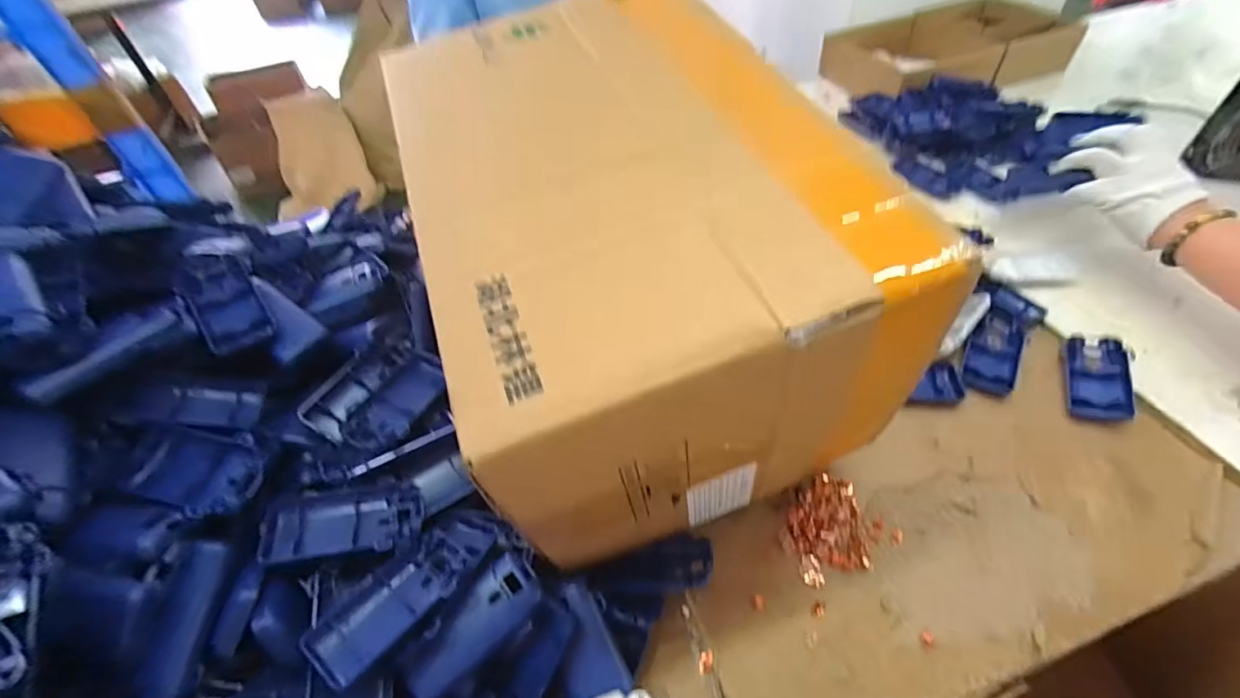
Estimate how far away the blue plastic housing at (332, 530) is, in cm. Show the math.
Edge pixels: (260, 536), (423, 513)
True size ≈ 11.4 cm
Size in the image = √((423 − 260)² + (536 − 513)²) = 165 px
Focal length ≈ 520 px
Depth = focal length × true size / size in the image = 520 × 11.4 / 165 = 35.9 cm
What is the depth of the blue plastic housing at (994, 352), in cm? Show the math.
Edge pixels: (1004, 311), (983, 393)
True size ≈ 8.3 cm
Size in the image = √((1004 − 983)² + (393 − 311)²) = 85 px
Depth = focal length × true size / size in the image = 520 × 8.3 / 85 = 50.8 cm
